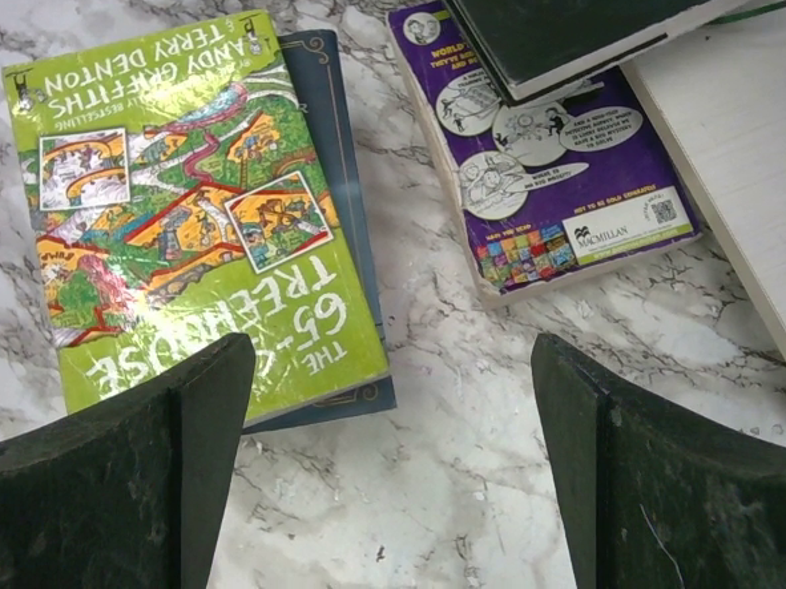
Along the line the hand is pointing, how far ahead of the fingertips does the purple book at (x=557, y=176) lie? Roughly 17.6 centimetres
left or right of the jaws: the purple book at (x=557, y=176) Right
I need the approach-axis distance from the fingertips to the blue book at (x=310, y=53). Roughly 21.2 centimetres
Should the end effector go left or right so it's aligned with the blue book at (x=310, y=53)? Left
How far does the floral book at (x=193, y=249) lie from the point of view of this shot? Roughly 25.8 centimetres
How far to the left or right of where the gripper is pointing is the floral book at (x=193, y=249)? Left by 9.1 centimetres
